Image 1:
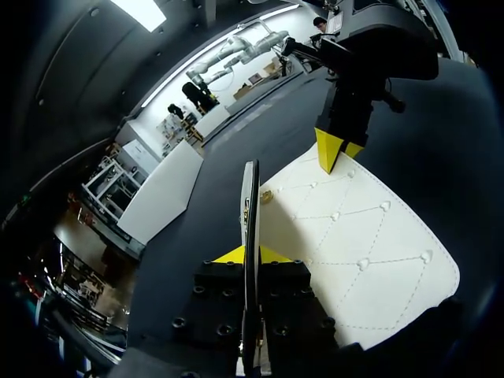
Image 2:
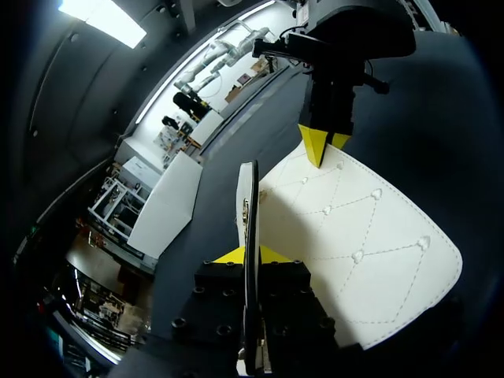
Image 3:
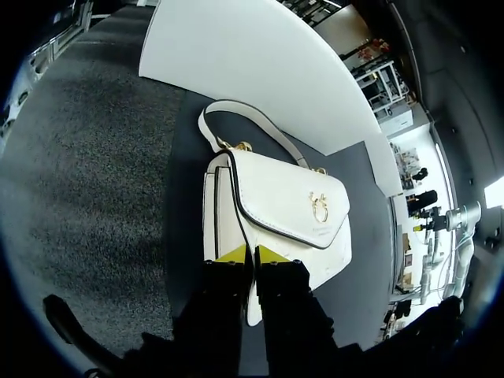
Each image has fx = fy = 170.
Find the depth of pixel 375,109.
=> Depth: 309.5 cm.
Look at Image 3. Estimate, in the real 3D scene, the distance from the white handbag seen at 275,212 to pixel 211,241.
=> 5.5 cm or so.
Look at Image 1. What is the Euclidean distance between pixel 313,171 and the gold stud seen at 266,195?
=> Just about 6.1 cm.
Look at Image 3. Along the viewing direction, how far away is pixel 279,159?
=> Estimated at 24.6 cm.
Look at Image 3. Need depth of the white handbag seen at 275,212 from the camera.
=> Approximately 12.0 cm.
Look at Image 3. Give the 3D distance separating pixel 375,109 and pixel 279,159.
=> Around 471.1 cm, point to point.
